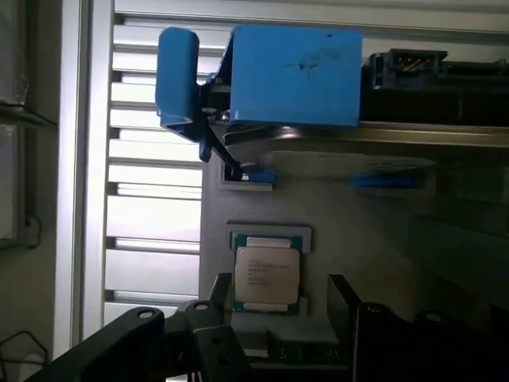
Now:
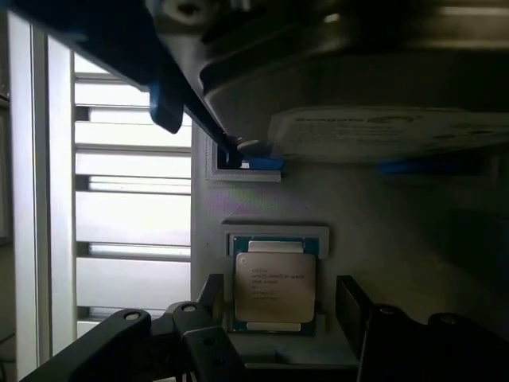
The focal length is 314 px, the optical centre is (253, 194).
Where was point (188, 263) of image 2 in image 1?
[198, 256]
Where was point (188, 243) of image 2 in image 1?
[197, 239]
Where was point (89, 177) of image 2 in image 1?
[118, 184]
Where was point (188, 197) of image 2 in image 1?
[199, 202]
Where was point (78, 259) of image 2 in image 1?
[107, 251]
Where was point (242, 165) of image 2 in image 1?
[243, 178]
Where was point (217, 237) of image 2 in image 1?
[222, 234]
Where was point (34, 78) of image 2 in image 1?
[78, 104]
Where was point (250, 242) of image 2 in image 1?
[248, 238]
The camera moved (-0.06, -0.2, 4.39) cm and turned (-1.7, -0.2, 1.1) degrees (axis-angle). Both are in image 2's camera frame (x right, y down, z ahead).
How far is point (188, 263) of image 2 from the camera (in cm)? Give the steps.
Same point in image 1: (198, 256)
Lens distortion: small
With the camera's turn undone = (198, 256) rotated by (1.7, 0.2, -1.1) degrees = (201, 247)
Parallax in y = 247 - 263 = -16 px
Pixels from centre = 247 - 194 = 53 px
Depth = (focal length * move down - pixels from centre * move ahead) / parallax = (314 * (-0.2) - 53 * 4.39) / (-16) = (-62.8 - 232.67) / (-16) = -295.47 / (-16) = 18.5 cm
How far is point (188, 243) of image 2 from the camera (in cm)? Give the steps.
Same point in image 1: (197, 239)
Lens distortion: small
With the camera's turn undone = (197, 239) rotated by (1.7, 0.2, -1.1) degrees = (199, 231)
Parallax in y = 231 - 243 = -12 px
Pixels from centre = 231 - 194 = 37 px
Depth = (focal length * move down - pixels from centre * move ahead) / parallax = (314 * (-0.2) - 37 * 4.39) / (-12) = (-62.8 - 162.43) / (-12) = -225.23 / (-12) = 18.8 cm
